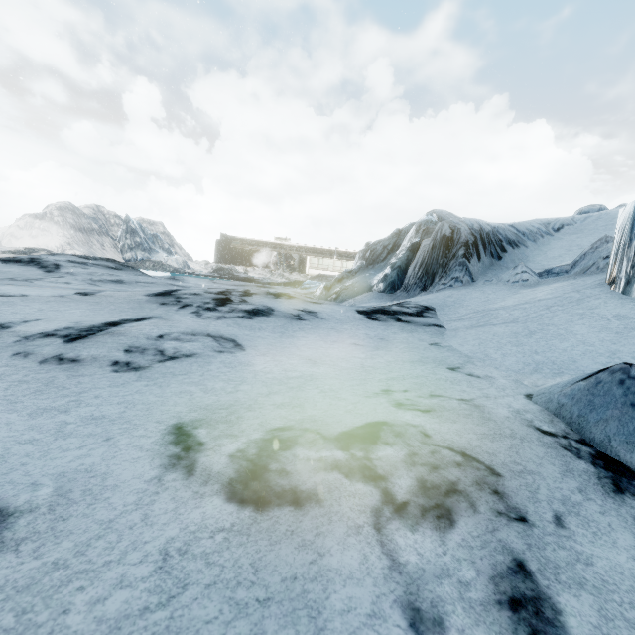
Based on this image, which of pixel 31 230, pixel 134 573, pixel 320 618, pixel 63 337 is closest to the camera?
pixel 320 618

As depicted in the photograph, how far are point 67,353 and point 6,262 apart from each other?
1143 cm

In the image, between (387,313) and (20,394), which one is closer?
(20,394)

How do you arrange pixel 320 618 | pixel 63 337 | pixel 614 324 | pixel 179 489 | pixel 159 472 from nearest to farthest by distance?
pixel 320 618
pixel 179 489
pixel 159 472
pixel 63 337
pixel 614 324

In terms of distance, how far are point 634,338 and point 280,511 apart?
171 inches

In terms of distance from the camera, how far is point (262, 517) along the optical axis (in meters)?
1.06

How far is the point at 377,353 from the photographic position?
12.5 feet

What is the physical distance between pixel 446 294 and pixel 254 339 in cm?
617

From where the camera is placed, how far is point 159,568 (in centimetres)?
89

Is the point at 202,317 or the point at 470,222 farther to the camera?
the point at 470,222

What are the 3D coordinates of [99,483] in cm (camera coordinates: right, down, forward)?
(-81, 62, 118)

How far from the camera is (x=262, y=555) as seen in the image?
3.06 ft

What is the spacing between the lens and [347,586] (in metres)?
0.86

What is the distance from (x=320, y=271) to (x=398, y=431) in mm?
46450

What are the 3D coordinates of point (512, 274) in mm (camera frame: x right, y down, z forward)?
(4999, -1107, 8141)

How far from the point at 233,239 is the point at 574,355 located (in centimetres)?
5075

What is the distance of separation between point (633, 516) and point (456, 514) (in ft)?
2.87

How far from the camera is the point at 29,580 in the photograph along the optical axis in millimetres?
835

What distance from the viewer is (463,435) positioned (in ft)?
5.76

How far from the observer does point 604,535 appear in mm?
1210

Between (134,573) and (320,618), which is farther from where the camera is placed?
(134,573)

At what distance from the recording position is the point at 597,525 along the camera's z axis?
1.26 meters

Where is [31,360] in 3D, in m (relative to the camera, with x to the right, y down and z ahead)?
(-2.10, 0.32, 2.33)
